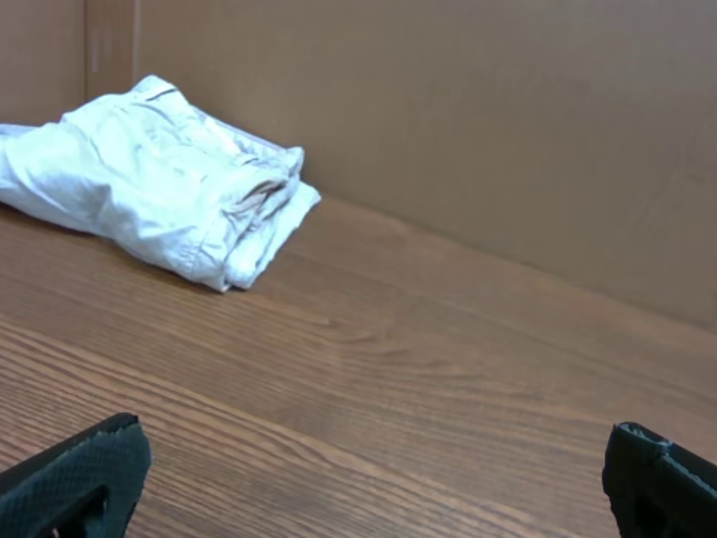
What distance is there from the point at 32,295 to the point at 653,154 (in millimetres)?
604

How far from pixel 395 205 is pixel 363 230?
78mm

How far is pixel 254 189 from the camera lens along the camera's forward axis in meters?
0.46

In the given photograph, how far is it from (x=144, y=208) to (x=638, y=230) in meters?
0.53

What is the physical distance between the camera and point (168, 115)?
0.57m

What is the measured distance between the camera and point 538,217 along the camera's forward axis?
1.929ft

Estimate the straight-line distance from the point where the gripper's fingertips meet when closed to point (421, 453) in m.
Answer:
0.24

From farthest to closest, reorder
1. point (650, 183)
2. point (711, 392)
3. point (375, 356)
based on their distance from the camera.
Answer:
1. point (650, 183)
2. point (711, 392)
3. point (375, 356)

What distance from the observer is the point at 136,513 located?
239 mm

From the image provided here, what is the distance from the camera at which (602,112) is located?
1.709ft

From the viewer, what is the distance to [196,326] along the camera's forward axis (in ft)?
1.20

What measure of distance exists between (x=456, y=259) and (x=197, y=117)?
0.36 m

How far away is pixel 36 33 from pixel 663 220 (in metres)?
0.80

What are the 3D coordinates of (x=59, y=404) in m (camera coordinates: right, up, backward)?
(-0.170, -0.077, -0.280)

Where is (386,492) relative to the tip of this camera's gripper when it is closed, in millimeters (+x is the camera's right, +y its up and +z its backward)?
(13, -98, -189)

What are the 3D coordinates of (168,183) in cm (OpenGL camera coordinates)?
(-17.7, 8.0, -45.8)

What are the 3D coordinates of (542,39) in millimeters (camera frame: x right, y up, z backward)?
(197, 245, -507)

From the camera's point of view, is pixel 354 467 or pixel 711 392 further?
pixel 711 392

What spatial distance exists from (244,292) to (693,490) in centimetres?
37.8

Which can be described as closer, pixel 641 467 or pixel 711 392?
pixel 641 467

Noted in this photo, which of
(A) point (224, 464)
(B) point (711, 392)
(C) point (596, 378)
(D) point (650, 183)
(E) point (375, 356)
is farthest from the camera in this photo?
(D) point (650, 183)

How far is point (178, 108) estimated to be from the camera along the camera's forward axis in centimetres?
58.7

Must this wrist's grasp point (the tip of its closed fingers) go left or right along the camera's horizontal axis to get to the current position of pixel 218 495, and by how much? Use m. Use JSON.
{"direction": "left", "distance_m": 0.077}

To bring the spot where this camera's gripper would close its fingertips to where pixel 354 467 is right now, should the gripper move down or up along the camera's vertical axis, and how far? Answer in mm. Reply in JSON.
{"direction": "down", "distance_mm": 86}

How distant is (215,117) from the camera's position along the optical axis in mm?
658

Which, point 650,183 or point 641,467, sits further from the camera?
point 650,183

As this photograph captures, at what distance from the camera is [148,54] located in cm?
65.7
